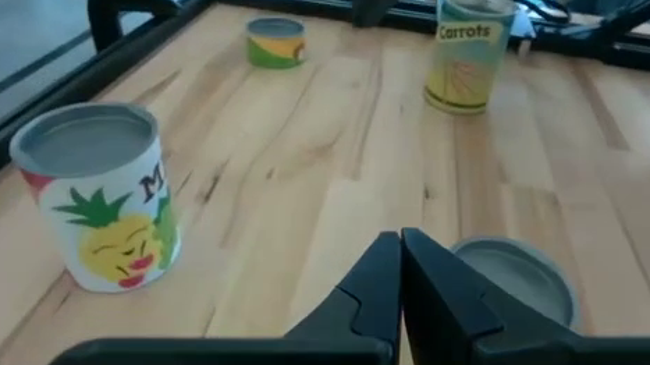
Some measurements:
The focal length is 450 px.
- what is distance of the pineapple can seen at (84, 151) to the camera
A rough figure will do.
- 22 centimetres
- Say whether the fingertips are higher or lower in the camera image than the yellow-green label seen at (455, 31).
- Lower
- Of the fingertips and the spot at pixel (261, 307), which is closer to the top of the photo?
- The fingertips
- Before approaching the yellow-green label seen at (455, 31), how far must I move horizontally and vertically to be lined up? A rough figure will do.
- 8 centimetres to the right and 4 centimetres up
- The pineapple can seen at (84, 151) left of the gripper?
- Yes
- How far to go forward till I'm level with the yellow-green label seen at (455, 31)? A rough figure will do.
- 32 centimetres
